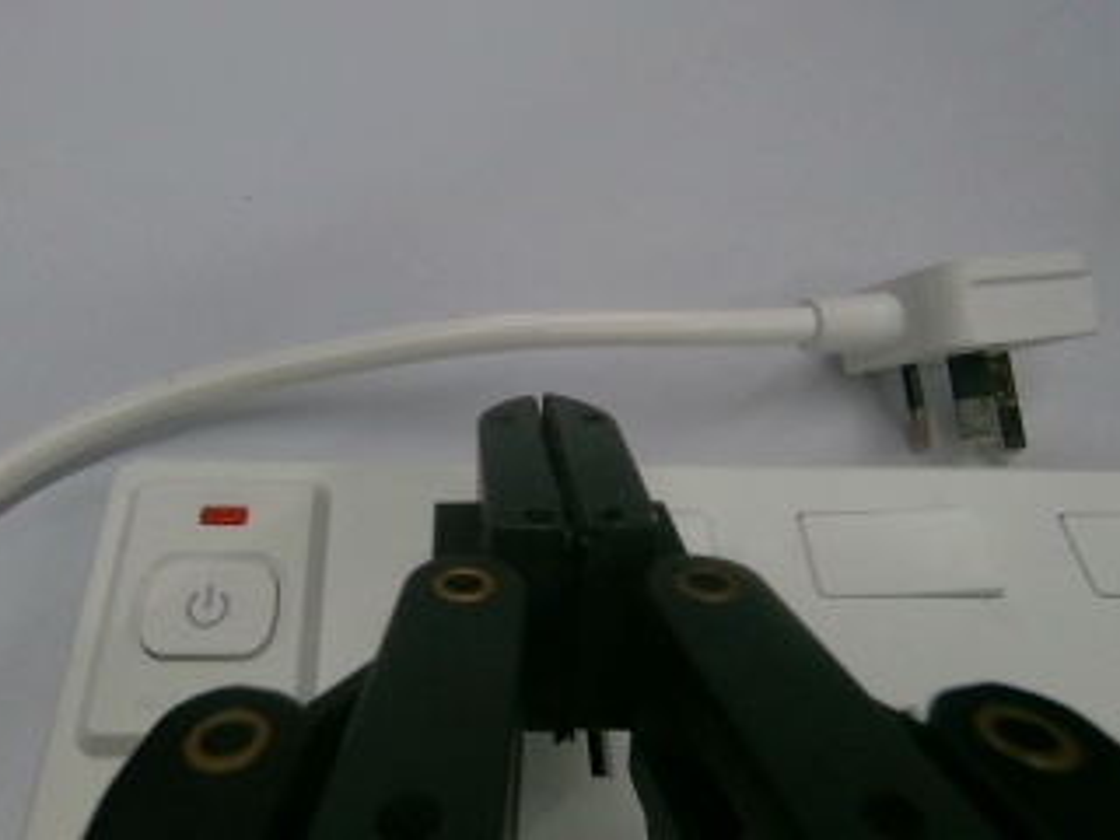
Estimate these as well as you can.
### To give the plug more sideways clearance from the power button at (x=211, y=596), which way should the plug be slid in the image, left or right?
Right

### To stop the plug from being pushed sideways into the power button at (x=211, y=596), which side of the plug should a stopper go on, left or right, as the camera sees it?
Left

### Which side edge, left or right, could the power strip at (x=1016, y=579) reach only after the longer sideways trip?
Left

